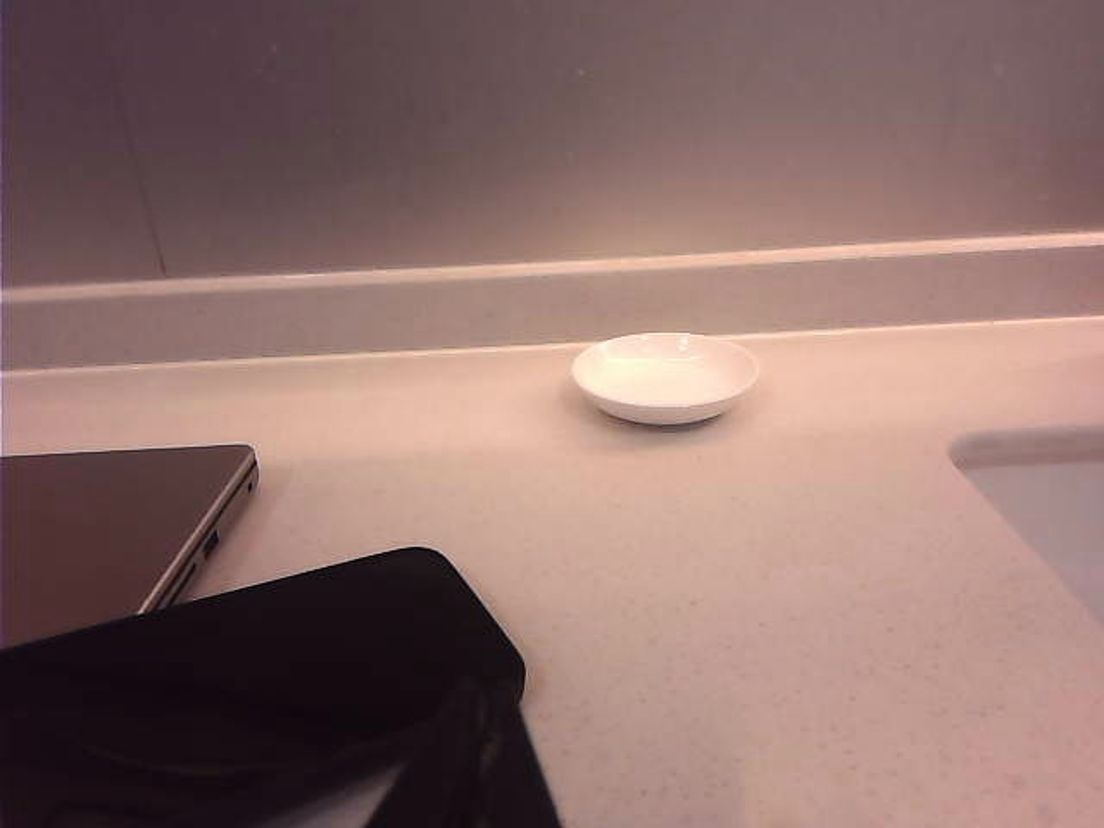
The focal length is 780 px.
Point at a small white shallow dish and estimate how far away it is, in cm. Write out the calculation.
Location: (664, 375)
Endpoints: (571, 380), (758, 380)
Size in pixels = 758 - 571 = 187 px
Actual size: about 9.8 cm
Depth = focal length * actual size / size in pixels = 780 * 9.8 / 187 = 40.9 cm
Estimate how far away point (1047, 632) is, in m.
0.26
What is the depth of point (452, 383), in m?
0.47
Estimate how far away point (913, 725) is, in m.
0.23
